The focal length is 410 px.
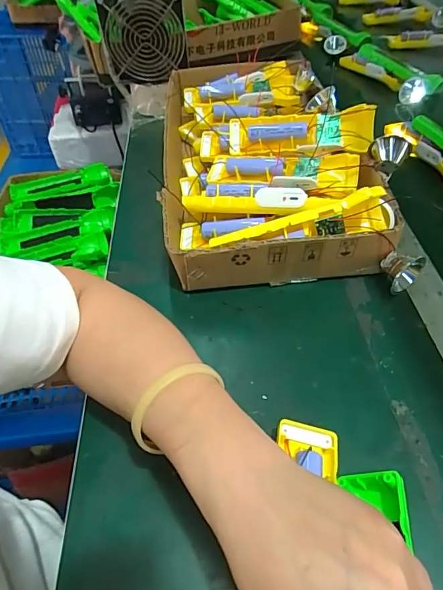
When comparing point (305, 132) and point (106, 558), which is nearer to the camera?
point (106, 558)

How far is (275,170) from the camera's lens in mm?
432

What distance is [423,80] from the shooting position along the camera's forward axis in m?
0.675

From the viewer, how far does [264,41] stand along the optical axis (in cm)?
78.0

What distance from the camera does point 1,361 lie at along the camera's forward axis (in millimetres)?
244

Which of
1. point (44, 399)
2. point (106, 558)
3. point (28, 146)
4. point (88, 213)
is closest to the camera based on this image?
point (106, 558)

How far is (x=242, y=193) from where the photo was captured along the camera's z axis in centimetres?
41.3

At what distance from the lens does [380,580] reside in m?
0.174

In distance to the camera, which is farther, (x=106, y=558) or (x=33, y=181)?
(x=33, y=181)

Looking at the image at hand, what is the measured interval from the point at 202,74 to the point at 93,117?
0.424m

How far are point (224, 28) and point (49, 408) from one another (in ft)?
2.279

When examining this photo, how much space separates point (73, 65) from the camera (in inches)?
46.26

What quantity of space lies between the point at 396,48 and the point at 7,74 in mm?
1517

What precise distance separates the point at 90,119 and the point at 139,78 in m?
0.371

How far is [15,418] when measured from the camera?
0.548 meters

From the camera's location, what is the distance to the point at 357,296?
40.1 cm

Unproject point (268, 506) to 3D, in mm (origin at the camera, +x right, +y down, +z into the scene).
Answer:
(21, 95, 191)

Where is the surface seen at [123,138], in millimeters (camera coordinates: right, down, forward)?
(-238, -381, 995)

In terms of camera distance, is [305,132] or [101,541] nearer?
[101,541]

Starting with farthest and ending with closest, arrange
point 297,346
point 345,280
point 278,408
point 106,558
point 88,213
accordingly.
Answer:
point 88,213
point 345,280
point 297,346
point 278,408
point 106,558

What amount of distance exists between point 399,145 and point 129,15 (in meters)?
0.436

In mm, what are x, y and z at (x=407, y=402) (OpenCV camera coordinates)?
(147, 84, 326)

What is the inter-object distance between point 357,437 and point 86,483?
0.639 feet
